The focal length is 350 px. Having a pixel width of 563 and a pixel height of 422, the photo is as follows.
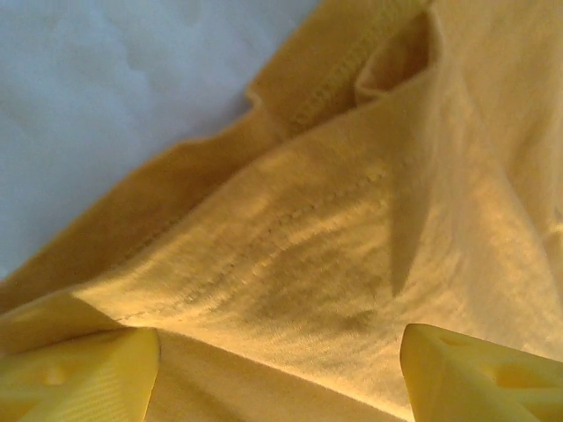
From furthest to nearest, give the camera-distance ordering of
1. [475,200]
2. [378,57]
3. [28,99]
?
[475,200], [378,57], [28,99]

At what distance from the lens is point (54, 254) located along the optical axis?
0.265 ft

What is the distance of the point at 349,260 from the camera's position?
0.340 feet

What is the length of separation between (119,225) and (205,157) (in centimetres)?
2.7

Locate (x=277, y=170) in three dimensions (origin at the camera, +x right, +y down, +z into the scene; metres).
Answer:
(0.000, -0.011, 0.090)

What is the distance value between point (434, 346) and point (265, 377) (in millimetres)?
57

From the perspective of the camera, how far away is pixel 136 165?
0.086 m

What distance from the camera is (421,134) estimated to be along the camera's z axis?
3.90 inches

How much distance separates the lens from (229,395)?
108 mm

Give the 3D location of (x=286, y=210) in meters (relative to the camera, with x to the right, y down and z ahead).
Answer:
(0.003, -0.001, 0.092)

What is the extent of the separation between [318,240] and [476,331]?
88 mm

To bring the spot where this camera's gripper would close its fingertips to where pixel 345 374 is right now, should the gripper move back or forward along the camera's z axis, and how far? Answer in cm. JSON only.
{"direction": "forward", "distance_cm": 2.2}

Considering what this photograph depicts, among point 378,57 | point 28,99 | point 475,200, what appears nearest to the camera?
point 28,99

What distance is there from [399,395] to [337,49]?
122mm

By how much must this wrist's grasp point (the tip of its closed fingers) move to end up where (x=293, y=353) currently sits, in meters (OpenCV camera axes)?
(0.005, 0.008, 0.011)

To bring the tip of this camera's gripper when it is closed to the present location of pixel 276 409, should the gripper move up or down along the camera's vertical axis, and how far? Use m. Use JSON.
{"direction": "down", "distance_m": 0.032}

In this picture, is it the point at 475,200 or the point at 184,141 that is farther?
the point at 475,200

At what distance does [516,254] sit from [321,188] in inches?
3.96

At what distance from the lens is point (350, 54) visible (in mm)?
95

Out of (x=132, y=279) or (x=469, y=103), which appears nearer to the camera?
(x=132, y=279)

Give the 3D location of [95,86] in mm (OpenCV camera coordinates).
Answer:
(-42, -30, 80)

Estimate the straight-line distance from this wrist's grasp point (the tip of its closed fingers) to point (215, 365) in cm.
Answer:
2.4

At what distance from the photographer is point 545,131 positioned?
13.3cm

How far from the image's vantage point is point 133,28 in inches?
3.17

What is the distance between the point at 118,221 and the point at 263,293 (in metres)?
0.041

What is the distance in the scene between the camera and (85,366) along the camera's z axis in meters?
0.068
